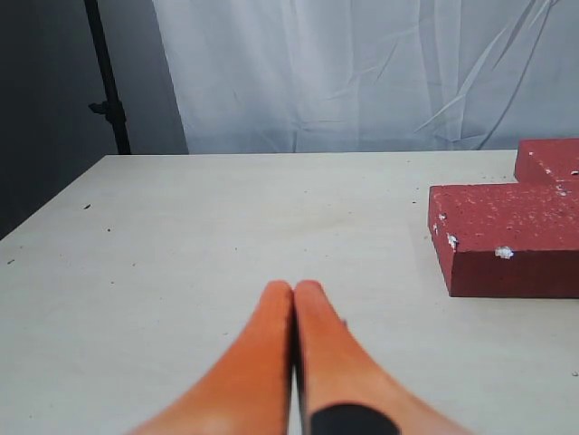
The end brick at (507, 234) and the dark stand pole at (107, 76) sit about 63 cm from each other.
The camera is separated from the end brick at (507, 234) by 39 cm.
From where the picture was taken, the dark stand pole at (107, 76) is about 73 cm away.
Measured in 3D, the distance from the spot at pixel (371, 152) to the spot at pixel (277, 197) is 19 cm.
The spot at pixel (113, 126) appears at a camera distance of 78 cm.
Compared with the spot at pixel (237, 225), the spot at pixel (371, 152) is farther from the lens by 16 cm.
